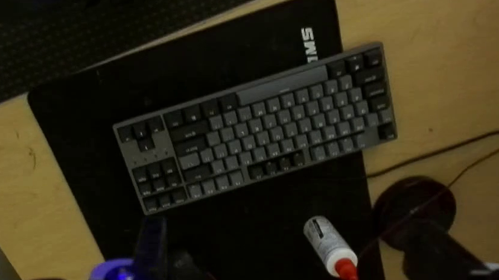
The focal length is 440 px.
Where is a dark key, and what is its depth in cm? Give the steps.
Pixel: (197, 129)
Edge pixels: (170, 136), (209, 125)
Size in pixels = √((209 - 170)² + (136 - 125)²) = 41 px
Physical size ≈ 5.2 cm
Depth = focal length · physical size / size in pixels = 440 · 5.2 / 41 = 55.8 cm
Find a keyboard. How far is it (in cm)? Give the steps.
Pixel: (306, 115)
Edge pixels: (128, 171), (389, 89)
Size in pixels = √((389 - 128)² + (171 - 89)²) = 274 px
Physical size ≈ 36.0 cm
Depth = focal length · physical size / size in pixels = 440 · 36.0 / 274 = 57.8 cm
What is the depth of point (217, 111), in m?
0.570
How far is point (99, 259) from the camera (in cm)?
66.9
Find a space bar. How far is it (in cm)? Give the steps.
Pixel: (312, 76)
Edge pixels: (238, 99), (326, 72)
Size in pixels = √((326 - 238)² + (99 - 72)²) = 92 px
Physical size ≈ 11.8 cm
Depth = focal length · physical size / size in pixels = 440 · 11.8 / 92 = 56.4 cm
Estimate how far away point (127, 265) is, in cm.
11.9
